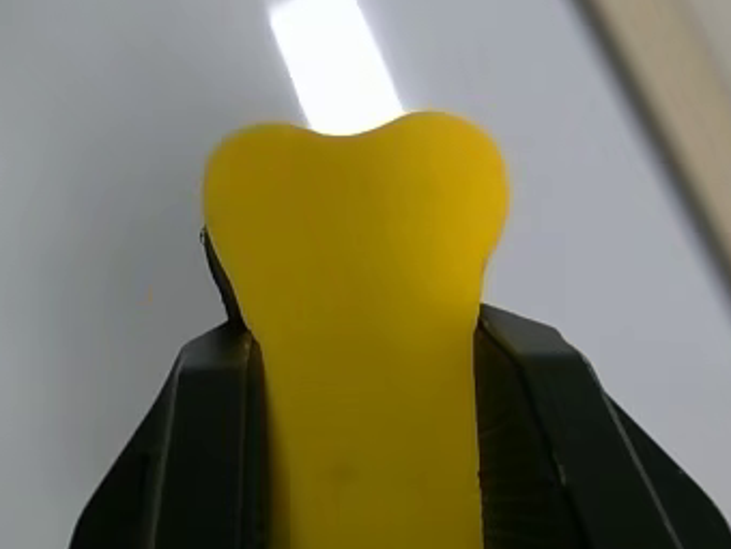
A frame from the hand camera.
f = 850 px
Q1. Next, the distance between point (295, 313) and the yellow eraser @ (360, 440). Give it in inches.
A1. Best guess: 0.6 inches.

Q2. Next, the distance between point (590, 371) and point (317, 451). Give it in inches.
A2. Best guess: 1.1 inches.

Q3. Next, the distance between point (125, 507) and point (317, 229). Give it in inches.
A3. Best guess: 1.5 inches.

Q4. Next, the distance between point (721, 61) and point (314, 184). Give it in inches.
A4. Best guess: 6.3 inches.

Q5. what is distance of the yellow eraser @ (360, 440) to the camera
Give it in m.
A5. The camera is 0.088 metres from the yellow eraser @ (360, 440).

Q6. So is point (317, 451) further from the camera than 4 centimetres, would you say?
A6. Yes.

